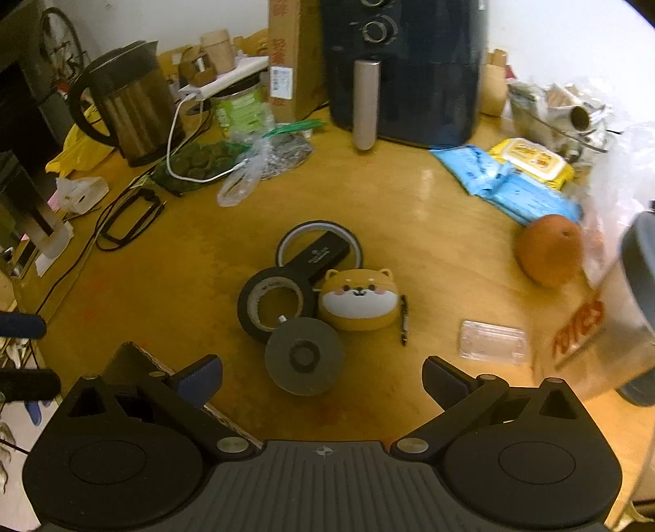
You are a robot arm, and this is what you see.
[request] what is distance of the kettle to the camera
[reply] 0.432m.
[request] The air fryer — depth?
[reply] 0.332m.
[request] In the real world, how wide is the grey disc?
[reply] 0.058m.
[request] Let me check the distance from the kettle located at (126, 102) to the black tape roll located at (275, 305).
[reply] 0.525m.
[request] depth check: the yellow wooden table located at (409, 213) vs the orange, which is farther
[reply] The yellow wooden table.
